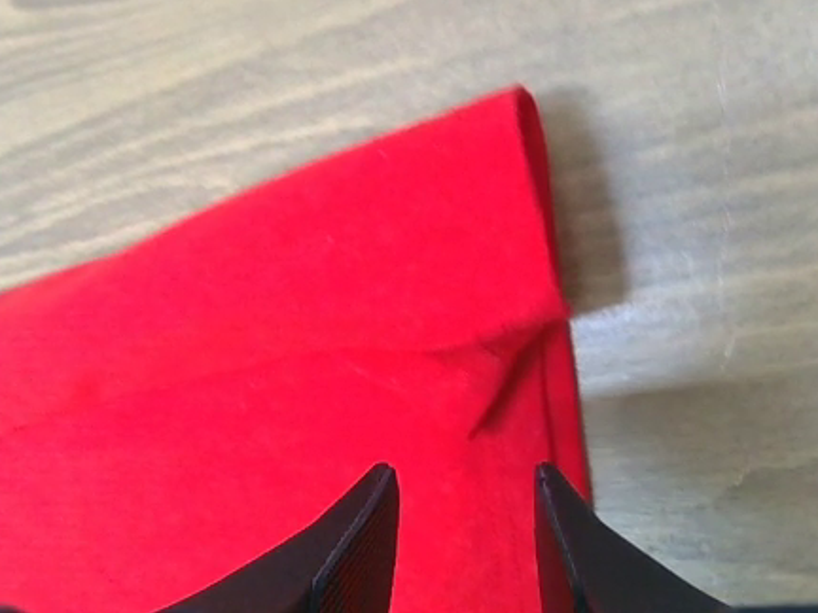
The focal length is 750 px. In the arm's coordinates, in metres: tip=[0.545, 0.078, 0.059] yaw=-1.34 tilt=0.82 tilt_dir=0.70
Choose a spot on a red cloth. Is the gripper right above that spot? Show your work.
Red cloth: at (105, 434)
Where the gripper would land: (535, 439)
Gap right in the image ~ -0.157 m
Gap up in the image ~ -0.012 m
Image right, in the arm's axes = (cos(yaw), sin(yaw)) = (cos(-1.34), sin(-1.34)) = (0.229, -0.973)
Image up, in the arm's axes = (-sin(yaw), cos(yaw)) = (0.973, 0.229)
Move = gap right * image right + gap up * image up = -0.157 * (0.229, -0.973) + (-0.012) * (0.973, 0.229) = (-0.048, 0.150) m
Goal = tip + move = (0.545, 0.078) + (-0.048, 0.150) = (0.497, 0.228) m
Length of the move = sqrt((-0.048)**2 + 0.150**2) = 0.157 m
Lined up (within 0.02 m)? 0.157 >= 0.02, so no
